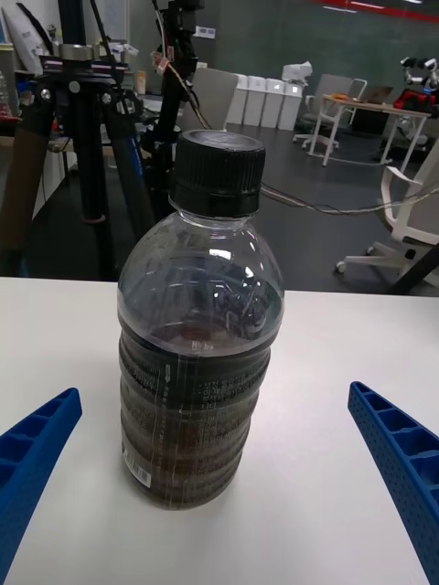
please estimate depth for the spot at (x=425, y=230)
(Unit: metres) Just the number. -> 1.81
Please estimate how far the spot at (x=414, y=51) lies from the spot at (x=425, y=230). (Unit: metres) Just the number. -> 6.03
Calculate the distance from the spot at (x=368, y=58) to the spot at (x=74, y=195). (Unit: metres) Just the number. -> 5.79
